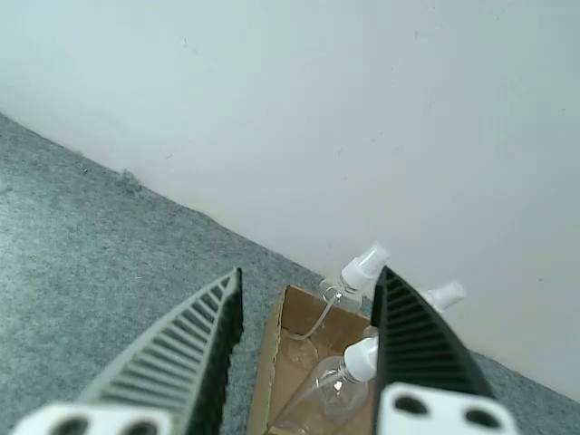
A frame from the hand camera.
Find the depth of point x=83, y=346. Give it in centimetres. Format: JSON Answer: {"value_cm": 28.7}
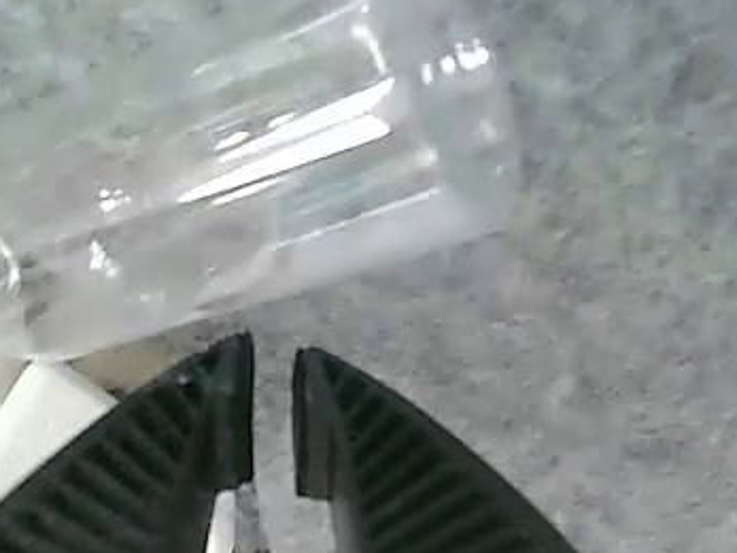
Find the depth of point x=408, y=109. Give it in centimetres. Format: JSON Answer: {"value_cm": 15.8}
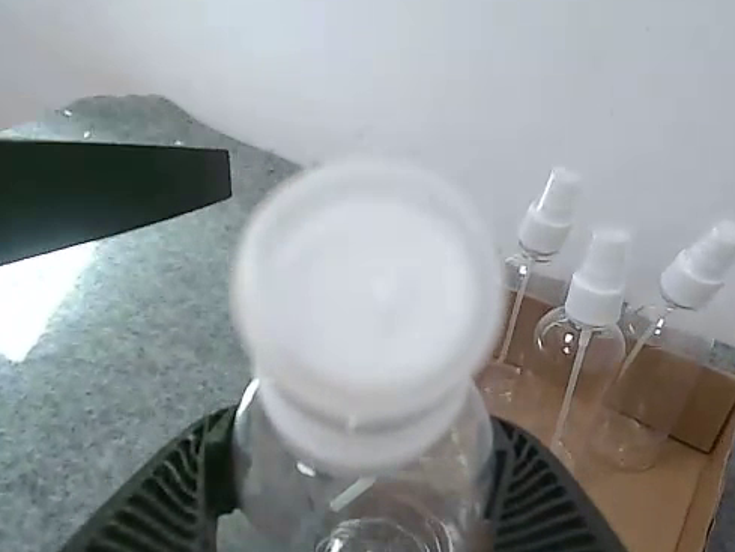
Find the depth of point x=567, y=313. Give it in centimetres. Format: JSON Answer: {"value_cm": 29.9}
